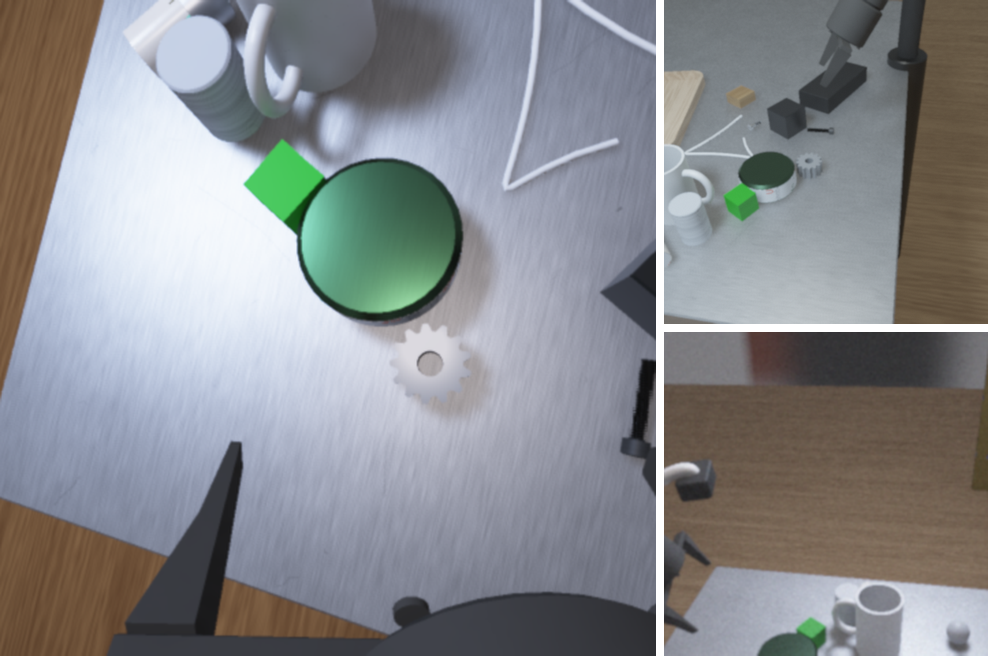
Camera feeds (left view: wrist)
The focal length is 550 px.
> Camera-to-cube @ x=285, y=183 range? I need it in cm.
About 29.0 centimeters
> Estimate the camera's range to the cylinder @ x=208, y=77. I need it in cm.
About 27.2 centimeters
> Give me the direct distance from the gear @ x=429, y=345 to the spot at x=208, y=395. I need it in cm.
About 13.3 centimeters
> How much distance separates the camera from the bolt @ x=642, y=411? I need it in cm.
About 26.7 centimeters
